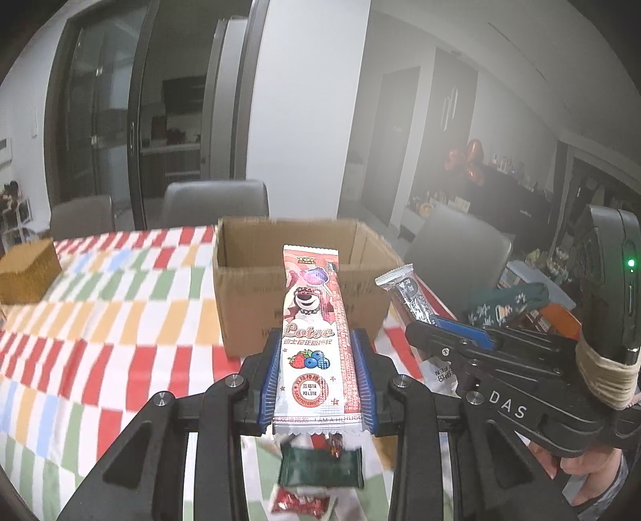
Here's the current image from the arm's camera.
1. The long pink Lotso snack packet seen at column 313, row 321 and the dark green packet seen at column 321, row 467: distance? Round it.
20 cm.
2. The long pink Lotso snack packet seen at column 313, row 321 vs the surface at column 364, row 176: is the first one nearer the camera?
Yep.
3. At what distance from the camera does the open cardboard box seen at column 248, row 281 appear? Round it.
25 cm.
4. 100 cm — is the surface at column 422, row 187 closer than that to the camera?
Nope.
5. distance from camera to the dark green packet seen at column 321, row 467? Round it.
20 cm.
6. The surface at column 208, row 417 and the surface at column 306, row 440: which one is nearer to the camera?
The surface at column 208, row 417.
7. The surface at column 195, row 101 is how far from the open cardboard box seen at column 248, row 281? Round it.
361 cm.
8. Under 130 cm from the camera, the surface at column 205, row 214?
Yep.
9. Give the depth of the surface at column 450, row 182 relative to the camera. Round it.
244 cm.
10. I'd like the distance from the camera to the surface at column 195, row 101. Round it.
246 cm.
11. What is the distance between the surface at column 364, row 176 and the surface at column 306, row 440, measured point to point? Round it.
372 cm.
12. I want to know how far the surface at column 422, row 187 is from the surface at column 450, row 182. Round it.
41 cm.
